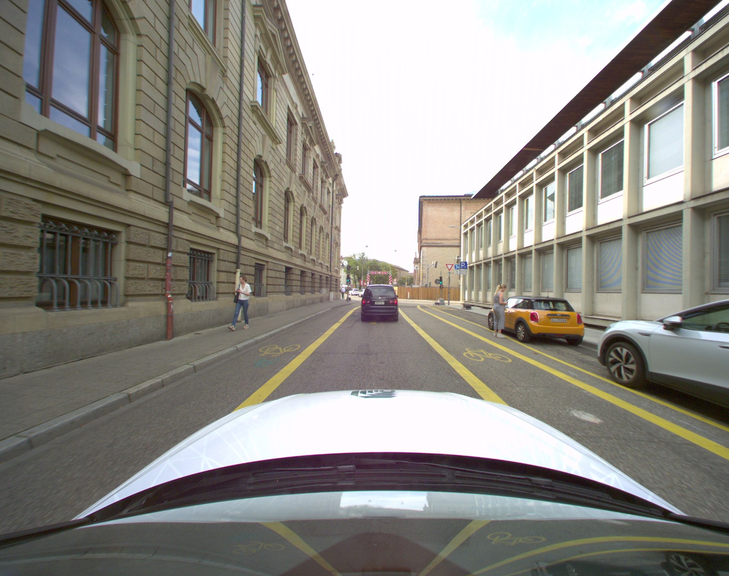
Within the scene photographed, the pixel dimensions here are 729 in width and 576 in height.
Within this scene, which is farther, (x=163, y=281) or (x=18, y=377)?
(x=163, y=281)

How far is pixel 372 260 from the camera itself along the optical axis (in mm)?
79088

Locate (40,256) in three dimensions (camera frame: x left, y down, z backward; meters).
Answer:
(5.32, -0.48, -4.41)

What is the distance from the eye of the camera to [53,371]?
435 centimetres

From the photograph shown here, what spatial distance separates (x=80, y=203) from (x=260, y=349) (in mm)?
4446

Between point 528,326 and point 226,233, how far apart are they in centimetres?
1061

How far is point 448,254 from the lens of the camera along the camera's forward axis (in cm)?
4858

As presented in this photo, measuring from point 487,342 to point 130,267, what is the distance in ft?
30.3

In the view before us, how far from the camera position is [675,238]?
27.9 ft

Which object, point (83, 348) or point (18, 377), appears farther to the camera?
point (83, 348)

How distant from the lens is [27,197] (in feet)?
14.1

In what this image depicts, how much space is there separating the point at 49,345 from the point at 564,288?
57.7 ft

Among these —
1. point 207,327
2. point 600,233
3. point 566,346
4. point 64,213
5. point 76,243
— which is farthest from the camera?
point 600,233

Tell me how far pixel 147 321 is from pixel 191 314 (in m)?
1.59

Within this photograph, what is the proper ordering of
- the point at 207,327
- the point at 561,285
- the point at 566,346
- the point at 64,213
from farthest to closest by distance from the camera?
1. the point at 561,285
2. the point at 207,327
3. the point at 566,346
4. the point at 64,213

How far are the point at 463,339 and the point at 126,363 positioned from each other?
26.8 ft

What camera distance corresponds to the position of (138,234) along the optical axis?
622 centimetres

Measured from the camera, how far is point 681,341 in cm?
372

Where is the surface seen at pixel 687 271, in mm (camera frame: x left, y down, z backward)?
(-9189, -412, -7887)

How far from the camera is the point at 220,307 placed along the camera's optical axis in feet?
31.3

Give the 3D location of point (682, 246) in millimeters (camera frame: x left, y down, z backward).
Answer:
(-9150, -1145, -7980)

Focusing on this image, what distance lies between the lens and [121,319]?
582cm

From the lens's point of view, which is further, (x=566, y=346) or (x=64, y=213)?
(x=566, y=346)
